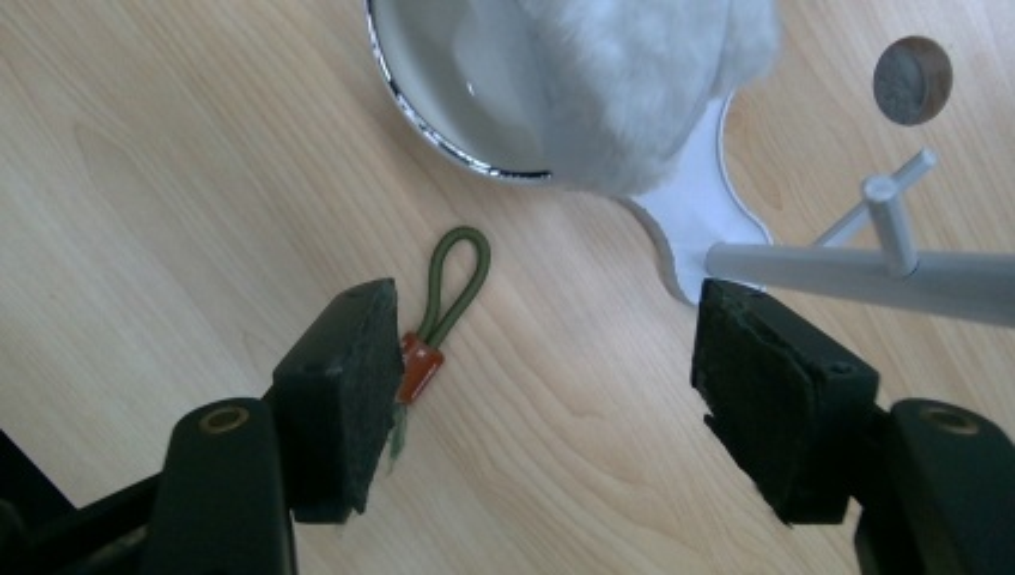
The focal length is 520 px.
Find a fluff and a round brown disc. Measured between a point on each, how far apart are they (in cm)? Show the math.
Fluff: pixel (647, 82), depth ~ 13.6 cm
Round brown disc: pixel (913, 80), depth ~ 30.1 cm
Difference across the image ~ 21.1 cm
Depth difference = 30.1 - 13.6 = 16.5 cm
Straight-line distance = sqrt(difference across the image**2 + depth difference**2) = sqrt(21.1**2 + 16.5**2) = 26.8 cm
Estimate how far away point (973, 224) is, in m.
0.31
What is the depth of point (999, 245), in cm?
31.4
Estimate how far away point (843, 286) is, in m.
0.19
